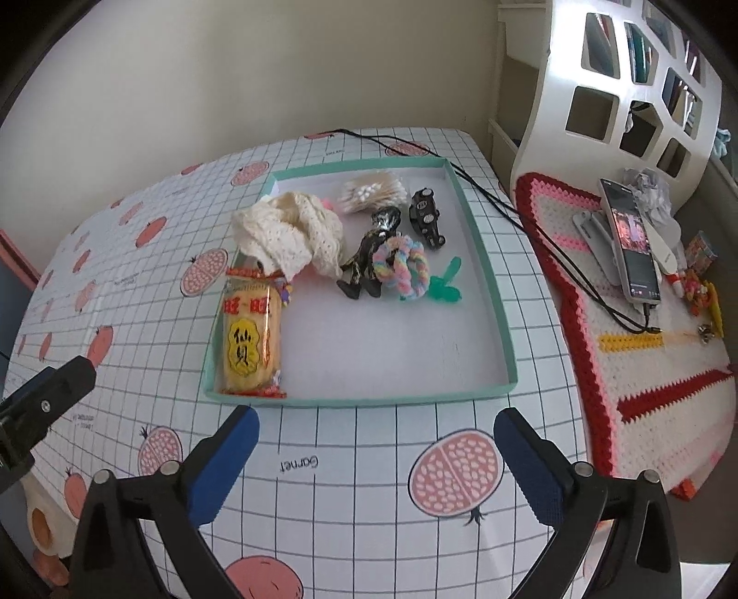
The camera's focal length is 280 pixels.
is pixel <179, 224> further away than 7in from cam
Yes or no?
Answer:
yes
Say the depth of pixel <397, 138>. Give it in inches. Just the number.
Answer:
15.1
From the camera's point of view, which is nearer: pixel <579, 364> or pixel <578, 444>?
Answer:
pixel <578, 444>
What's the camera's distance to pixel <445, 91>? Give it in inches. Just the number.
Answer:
16.1
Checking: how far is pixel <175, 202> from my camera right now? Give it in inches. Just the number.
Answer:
15.1
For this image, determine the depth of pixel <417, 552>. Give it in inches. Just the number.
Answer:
5.8
